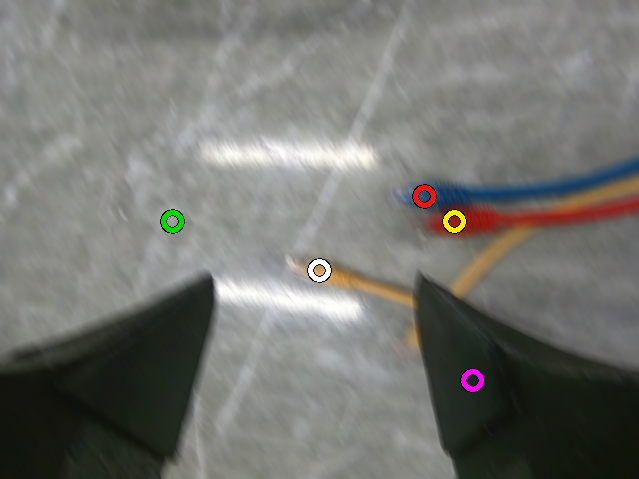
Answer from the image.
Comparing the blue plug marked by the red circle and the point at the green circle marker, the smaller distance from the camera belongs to the blue plug marked by the red circle.
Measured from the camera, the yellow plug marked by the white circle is 24 centimetres away.
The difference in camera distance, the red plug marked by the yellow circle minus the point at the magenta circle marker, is 12 centimetres.
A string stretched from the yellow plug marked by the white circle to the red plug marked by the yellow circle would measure 8 centimetres.
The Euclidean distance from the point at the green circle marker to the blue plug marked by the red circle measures 18 centimetres.
